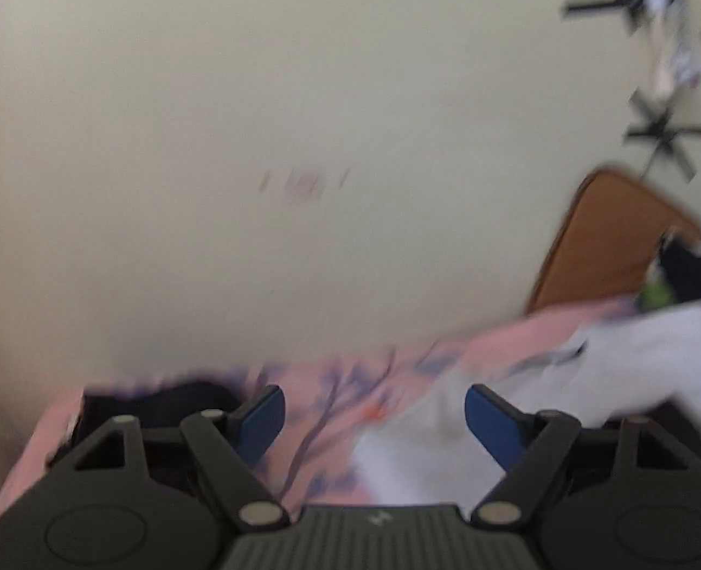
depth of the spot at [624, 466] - 6.1 centimetres
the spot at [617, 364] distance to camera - 37.5 centimetres
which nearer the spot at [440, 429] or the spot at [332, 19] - the spot at [332, 19]
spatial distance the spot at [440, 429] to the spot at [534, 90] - 35.5 centimetres
